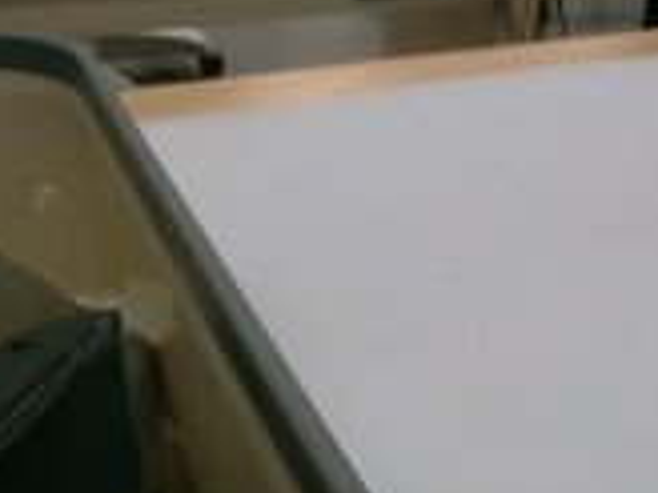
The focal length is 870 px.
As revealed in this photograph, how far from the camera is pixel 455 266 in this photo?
13.21 inches

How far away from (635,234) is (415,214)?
9.4cm

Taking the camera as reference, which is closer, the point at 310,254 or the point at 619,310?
the point at 619,310

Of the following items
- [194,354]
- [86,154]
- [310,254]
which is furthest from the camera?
[310,254]

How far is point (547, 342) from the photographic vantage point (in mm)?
293

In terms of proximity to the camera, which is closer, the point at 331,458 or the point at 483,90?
the point at 331,458

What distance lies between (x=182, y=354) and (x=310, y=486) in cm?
7.0

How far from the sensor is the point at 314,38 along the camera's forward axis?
7.814ft

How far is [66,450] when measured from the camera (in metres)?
0.08

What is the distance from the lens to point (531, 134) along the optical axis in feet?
1.46

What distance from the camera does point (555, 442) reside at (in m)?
0.25

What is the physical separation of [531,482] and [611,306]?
0.327 ft

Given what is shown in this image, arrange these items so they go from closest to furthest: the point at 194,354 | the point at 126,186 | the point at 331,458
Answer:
the point at 331,458, the point at 194,354, the point at 126,186

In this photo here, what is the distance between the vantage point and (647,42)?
0.65 metres

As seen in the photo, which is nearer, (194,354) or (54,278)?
(194,354)

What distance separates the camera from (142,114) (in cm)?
50.3

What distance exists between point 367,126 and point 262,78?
13.3 cm

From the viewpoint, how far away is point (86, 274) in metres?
0.30

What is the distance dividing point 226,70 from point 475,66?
1.76 metres

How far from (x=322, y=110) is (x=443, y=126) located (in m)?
0.06

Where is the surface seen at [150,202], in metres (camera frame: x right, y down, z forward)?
(-0.039, -0.010, 0.201)

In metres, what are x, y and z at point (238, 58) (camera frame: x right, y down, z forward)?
(-0.222, -0.482, 2.315)

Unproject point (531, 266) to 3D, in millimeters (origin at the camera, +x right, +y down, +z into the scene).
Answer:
(80, 8, 336)
